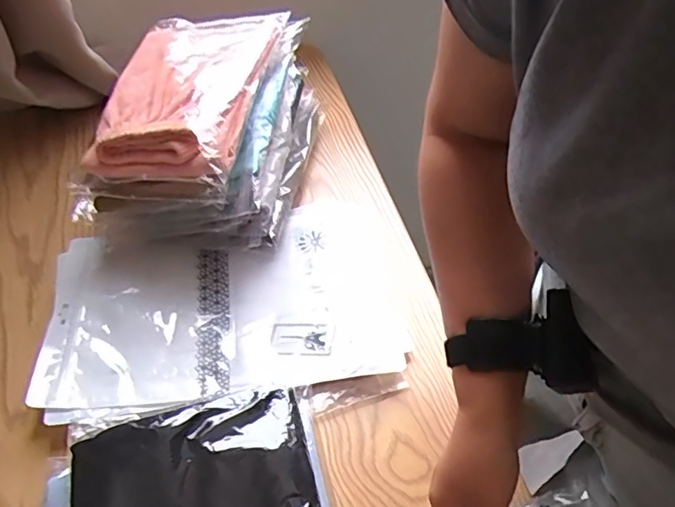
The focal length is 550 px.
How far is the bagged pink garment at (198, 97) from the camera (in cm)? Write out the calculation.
Edge pixels: (82, 166), (289, 14)
Real size: about 28.2 cm
Size in pixels = sqrt((289 - 82)^2 + (166 - 14)^2) = 257 px
Depth = focal length * real size / size in pixels = 550 * 28.2 / 257 = 60.4 cm
